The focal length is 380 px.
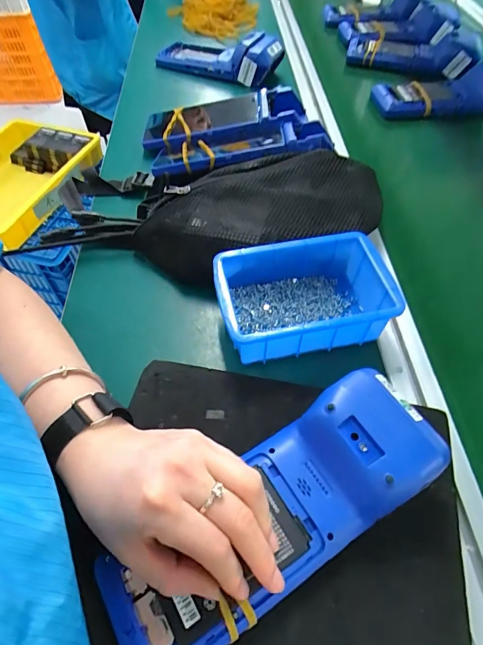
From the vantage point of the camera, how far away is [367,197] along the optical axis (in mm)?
392

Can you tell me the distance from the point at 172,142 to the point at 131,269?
0.21 meters

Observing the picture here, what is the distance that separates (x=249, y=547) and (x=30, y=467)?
0.12 m

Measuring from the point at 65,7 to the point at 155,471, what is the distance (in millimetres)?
1088

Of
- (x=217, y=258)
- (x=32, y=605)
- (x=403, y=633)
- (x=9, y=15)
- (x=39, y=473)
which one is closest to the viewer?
(x=32, y=605)

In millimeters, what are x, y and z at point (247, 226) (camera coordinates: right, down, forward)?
(6, -92, 363)

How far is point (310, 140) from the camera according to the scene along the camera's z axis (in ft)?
1.40

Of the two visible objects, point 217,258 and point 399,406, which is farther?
point 217,258

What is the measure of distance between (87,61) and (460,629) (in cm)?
122.8

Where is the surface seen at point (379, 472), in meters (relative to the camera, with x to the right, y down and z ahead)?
(0.083, 0.090, 0.228)

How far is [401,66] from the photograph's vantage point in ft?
2.37

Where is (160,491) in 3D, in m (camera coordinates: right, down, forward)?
(-0.042, 0.087, 0.195)

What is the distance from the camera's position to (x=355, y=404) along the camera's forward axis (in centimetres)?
25.1

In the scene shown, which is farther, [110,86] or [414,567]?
[110,86]

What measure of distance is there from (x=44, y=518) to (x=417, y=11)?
1.16 metres

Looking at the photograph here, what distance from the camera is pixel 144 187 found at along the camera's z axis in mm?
458

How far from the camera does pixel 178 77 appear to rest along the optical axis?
657 millimetres

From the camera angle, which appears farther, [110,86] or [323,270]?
[110,86]

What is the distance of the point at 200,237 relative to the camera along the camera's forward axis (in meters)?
0.36

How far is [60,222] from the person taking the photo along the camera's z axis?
41.7 centimetres

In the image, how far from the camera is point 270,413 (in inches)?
11.83

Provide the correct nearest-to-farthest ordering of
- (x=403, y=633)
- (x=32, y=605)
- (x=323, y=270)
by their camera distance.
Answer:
(x=32, y=605) → (x=403, y=633) → (x=323, y=270)

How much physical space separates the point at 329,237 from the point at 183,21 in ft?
2.22
